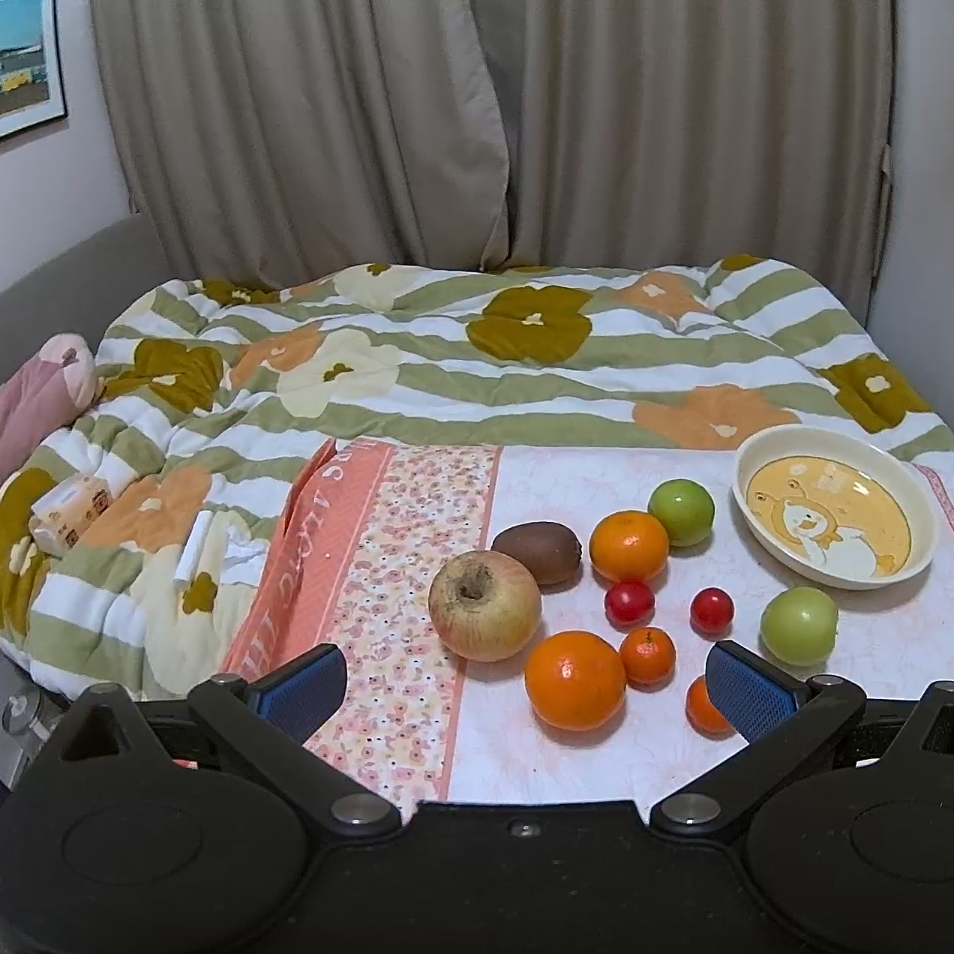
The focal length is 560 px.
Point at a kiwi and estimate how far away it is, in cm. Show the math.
Location: (544, 546)
Edges: (514, 525), (574, 572)
Span in pixels = √((574 - 514)² + (572 - 525)²) = 76 px
Actual span ≈ 5.6 cm
Distance from the camera = focal length · actual span / span in pixels = 560 · 5.6 / 76 = 41.3 cm
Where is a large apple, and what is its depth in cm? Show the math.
Location: (487, 604)
Edges: (428, 606), (541, 606)
Span in pixels = 541 - 428 = 113 px
Actual span ≈ 7.0 cm
Distance from the camera = focal length · actual span / span in pixels = 560 · 7.0 / 113 = 34.7 cm
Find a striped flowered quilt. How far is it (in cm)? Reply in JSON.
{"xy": [228, 384], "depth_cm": 103.5}
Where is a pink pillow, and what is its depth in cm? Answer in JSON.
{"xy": [53, 387], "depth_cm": 75.5}
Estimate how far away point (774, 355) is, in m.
0.922
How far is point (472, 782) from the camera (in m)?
0.308
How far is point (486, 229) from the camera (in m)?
1.206
